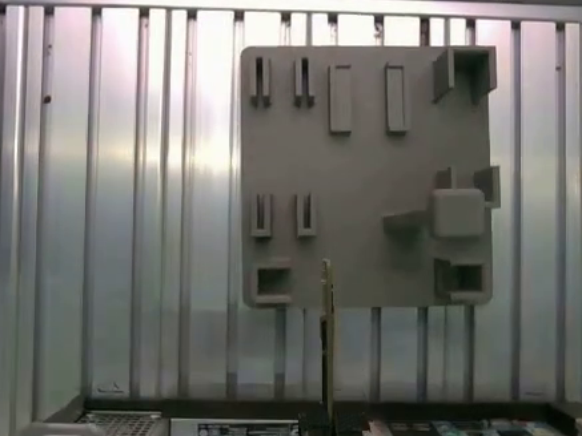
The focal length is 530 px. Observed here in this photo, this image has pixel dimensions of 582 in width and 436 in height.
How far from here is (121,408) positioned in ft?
1.39

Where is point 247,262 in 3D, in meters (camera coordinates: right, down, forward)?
(-0.036, 0.036, 0.431)

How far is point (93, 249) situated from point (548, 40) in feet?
1.40

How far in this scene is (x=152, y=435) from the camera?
0.38 metres

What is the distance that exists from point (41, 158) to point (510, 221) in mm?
397

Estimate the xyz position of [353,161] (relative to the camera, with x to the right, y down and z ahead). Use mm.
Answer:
(52, -47, 437)

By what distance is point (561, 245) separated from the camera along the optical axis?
1.461ft

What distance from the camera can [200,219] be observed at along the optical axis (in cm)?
43.9

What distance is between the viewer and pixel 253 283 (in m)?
0.40

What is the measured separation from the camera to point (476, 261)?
0.40 m

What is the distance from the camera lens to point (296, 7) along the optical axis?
451mm

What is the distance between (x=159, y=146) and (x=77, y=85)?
0.09 meters

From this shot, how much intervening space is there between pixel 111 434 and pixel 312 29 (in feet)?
1.17

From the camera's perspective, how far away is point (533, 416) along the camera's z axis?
0.42 meters

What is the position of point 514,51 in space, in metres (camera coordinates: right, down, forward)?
(0.194, -0.145, 0.457)

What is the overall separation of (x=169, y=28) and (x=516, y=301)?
0.37 meters

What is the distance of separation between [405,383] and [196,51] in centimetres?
33.0

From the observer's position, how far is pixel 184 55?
0.45 m
